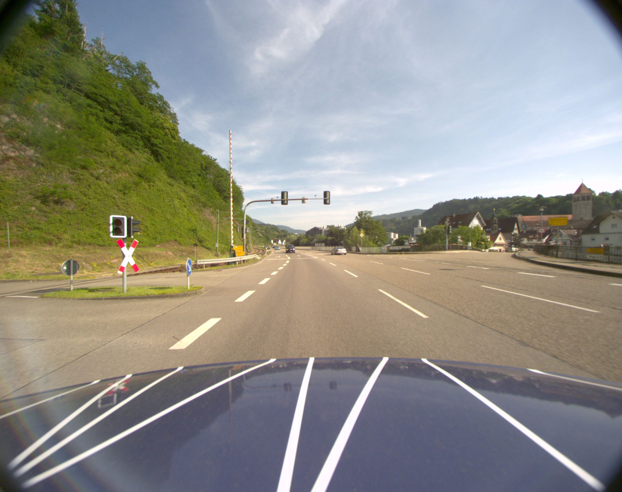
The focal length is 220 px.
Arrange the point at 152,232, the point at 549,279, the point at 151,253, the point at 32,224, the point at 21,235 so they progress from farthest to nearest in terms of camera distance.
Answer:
the point at 152,232
the point at 151,253
the point at 32,224
the point at 21,235
the point at 549,279

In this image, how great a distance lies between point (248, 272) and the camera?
14938 mm

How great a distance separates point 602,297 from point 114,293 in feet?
51.7

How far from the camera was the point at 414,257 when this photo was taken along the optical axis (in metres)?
22.1

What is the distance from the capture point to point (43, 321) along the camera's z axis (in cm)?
557

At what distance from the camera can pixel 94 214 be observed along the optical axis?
75.3ft

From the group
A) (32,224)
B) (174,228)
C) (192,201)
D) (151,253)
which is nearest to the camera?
(32,224)

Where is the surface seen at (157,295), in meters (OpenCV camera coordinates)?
(-5.42, 1.63, 7.62)

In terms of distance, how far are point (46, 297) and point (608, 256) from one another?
25.8m

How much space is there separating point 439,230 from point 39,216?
265 ft

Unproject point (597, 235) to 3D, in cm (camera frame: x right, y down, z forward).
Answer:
(7149, -322, 5471)

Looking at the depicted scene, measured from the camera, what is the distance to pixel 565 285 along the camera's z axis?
758cm

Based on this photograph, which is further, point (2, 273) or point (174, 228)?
point (174, 228)

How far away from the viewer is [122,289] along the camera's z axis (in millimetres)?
9537

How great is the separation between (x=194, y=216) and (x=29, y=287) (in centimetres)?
3286

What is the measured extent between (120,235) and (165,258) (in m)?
5.35

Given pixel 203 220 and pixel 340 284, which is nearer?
pixel 340 284

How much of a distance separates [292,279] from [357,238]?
112ft

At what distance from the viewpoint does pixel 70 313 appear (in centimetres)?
621

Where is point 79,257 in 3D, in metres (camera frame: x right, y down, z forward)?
(-18.04, 0.66, 16.90)

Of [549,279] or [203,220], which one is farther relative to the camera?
[203,220]

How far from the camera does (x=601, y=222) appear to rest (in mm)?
53870

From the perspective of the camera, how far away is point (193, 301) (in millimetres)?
7217
